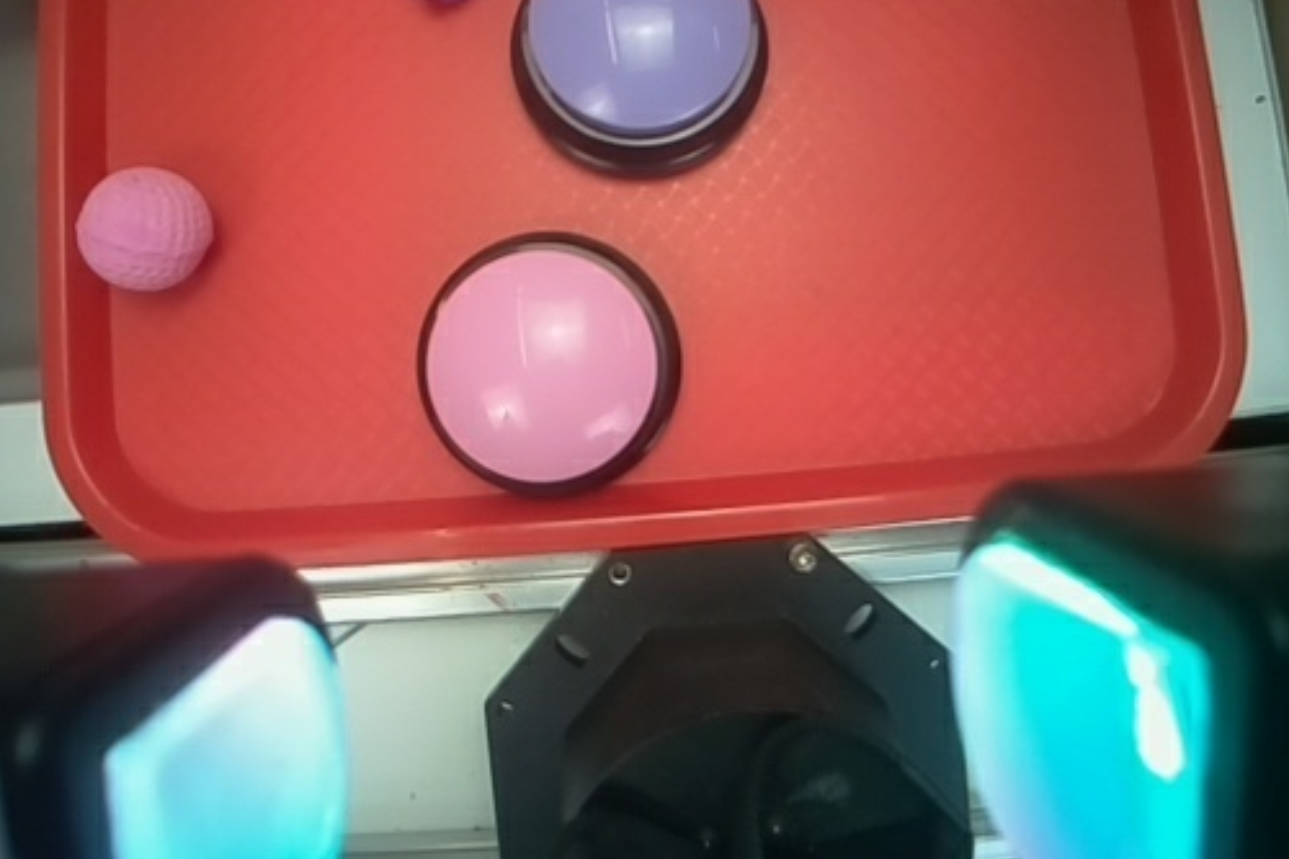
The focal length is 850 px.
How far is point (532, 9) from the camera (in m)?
0.275
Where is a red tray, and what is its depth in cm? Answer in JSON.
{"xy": [1009, 269], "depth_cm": 29.7}
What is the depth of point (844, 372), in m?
0.293
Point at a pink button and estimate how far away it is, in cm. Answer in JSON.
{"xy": [547, 362], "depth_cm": 25.9}
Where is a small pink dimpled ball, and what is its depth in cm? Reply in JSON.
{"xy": [148, 230], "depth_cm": 26.6}
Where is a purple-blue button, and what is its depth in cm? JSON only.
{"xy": [640, 39], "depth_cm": 27.0}
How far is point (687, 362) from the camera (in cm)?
29.3
